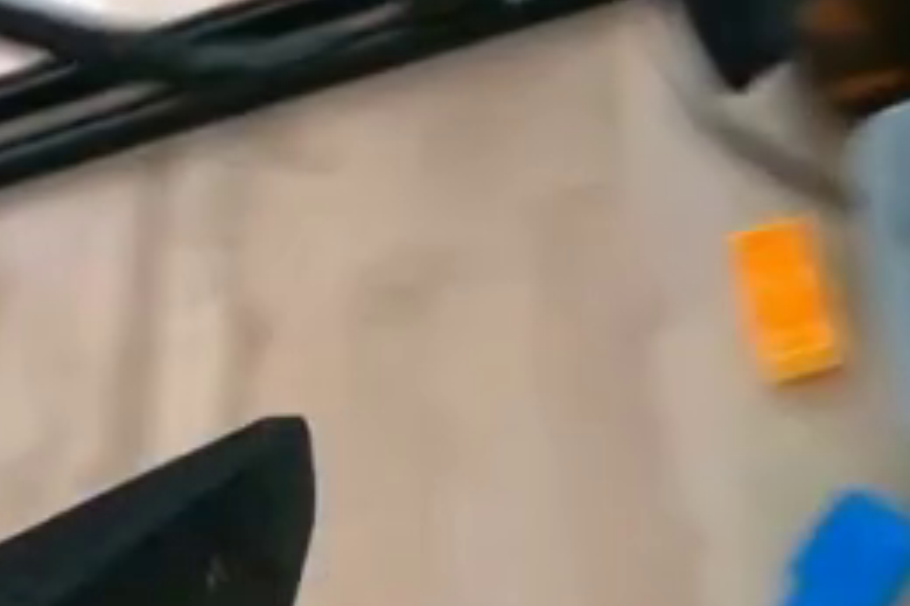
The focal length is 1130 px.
est. length of the orange block located at [792, 324] = 0.066m
measured depth of the orange block located at [792, 324] = 0.453m
the blue block located at [862, 555] depth value = 0.382m
the orange block located at [792, 324] measured width = 0.037m
